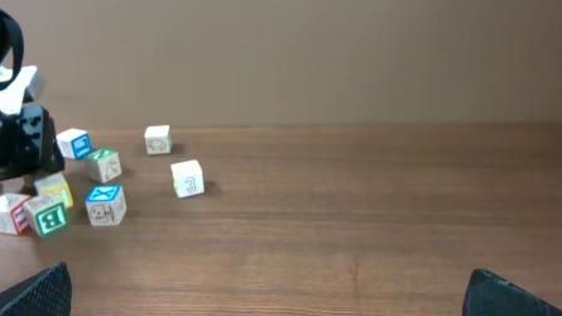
Does the baseball cube at (188,176) lie closer than 80 centimetres to the tips of the claw?
Answer: yep
